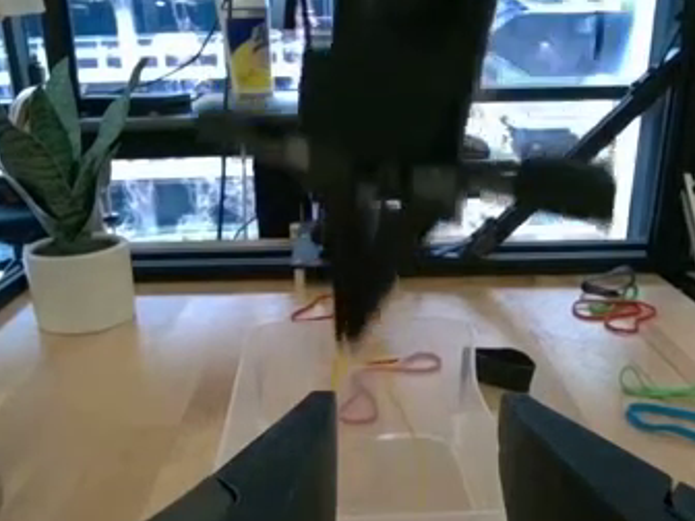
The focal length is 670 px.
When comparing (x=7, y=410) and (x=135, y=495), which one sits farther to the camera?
(x=7, y=410)

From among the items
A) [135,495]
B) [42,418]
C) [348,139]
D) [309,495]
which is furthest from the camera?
[42,418]

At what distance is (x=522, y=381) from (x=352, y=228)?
261 mm

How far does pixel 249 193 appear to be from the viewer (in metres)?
1.031

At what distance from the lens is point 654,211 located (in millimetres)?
757

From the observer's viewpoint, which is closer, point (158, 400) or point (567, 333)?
point (158, 400)

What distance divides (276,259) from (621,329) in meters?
0.379

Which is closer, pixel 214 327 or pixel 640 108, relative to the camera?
pixel 214 327

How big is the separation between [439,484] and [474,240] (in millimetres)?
421

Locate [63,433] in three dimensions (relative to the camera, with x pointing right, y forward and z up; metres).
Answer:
(-0.197, 0.452, -0.120)

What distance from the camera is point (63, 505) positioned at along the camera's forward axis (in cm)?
37.6

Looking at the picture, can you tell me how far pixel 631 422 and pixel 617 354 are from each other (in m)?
0.119

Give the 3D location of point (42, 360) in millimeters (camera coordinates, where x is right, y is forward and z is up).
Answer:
(-262, 564, -86)

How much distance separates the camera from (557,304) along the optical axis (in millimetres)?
672

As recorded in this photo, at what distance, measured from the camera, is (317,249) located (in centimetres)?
79.8

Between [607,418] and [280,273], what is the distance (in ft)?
1.355

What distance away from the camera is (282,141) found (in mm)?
293

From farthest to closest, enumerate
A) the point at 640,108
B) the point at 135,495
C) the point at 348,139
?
the point at 640,108
the point at 135,495
the point at 348,139

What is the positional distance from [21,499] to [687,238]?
0.693 metres

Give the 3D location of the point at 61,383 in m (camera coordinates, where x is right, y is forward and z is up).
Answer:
(-0.229, 0.525, -0.099)

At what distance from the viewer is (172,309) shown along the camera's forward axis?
0.683 m

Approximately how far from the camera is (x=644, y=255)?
0.770m

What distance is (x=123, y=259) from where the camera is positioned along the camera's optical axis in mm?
643
